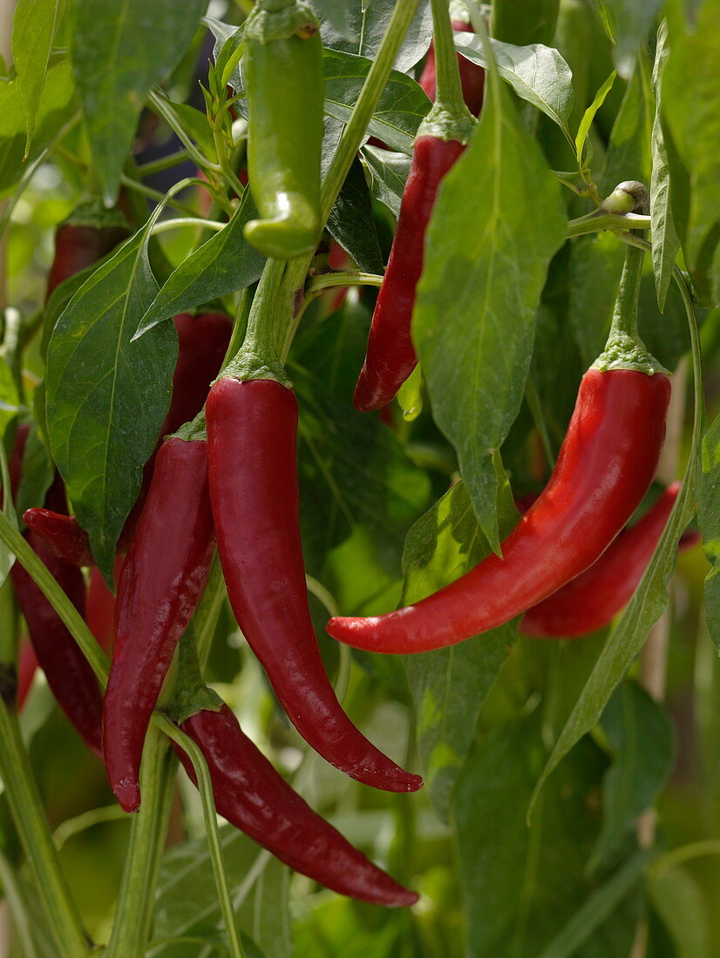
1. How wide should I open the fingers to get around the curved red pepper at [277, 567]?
~0.7 inches.
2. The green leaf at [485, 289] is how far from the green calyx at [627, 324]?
~3.3 inches.
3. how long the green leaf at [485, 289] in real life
~3.6 inches.
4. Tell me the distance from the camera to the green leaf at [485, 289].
~11.8 inches.
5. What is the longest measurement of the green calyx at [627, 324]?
~1.5 inches.
